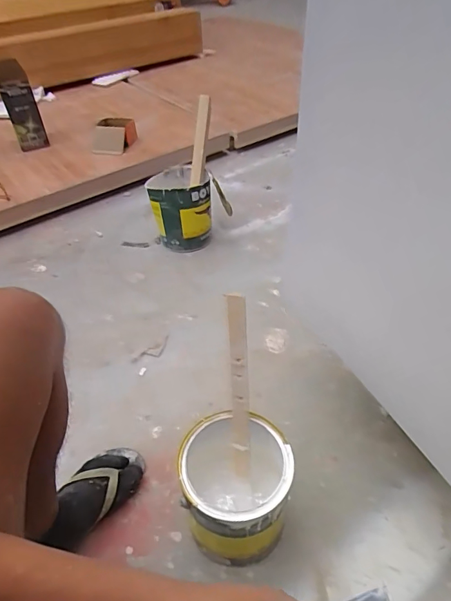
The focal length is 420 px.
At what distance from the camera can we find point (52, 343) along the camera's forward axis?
1.450ft

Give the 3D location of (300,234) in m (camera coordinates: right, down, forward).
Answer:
(0.195, -0.172, 1.115)

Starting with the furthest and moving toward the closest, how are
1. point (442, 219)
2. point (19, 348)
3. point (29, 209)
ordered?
point (29, 209) > point (442, 219) > point (19, 348)

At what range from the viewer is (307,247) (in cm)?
113.4

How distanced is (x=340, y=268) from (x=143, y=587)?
95.8cm

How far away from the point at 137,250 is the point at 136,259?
5.4cm

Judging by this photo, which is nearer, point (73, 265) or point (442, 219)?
point (442, 219)

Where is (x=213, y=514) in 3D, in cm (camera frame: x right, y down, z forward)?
(-1.6, 28.2, 55.1)

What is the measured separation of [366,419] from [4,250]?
1.21 metres

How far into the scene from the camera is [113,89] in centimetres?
250.6

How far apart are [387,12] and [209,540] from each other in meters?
0.81

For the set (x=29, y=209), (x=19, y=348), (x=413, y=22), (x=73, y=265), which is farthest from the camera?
(x=29, y=209)

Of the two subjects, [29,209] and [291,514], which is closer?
[291,514]

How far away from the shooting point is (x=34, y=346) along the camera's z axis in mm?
415

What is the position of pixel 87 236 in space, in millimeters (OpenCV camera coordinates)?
(-469, -216, 1434)

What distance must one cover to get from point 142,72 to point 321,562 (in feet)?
8.61

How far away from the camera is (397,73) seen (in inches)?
28.16

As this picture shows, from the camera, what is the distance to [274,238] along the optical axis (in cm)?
134.4

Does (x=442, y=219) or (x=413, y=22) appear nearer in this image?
(x=413, y=22)

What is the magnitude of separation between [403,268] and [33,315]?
932mm

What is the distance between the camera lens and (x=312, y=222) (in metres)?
1.09

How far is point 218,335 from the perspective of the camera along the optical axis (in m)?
1.06

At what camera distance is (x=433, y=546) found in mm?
699
